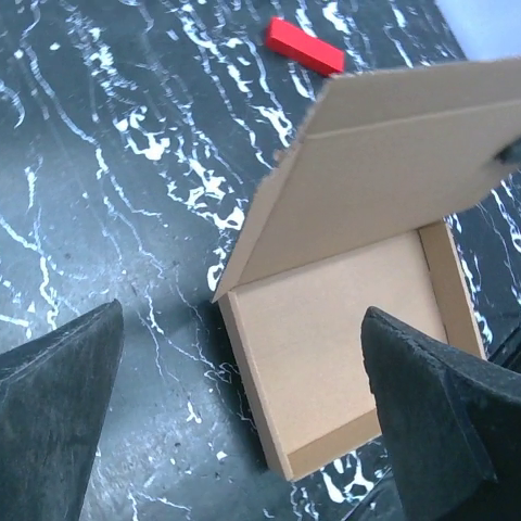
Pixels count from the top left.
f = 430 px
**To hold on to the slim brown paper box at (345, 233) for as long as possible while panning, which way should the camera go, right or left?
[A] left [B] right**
B

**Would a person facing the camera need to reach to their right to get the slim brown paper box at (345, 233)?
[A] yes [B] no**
B

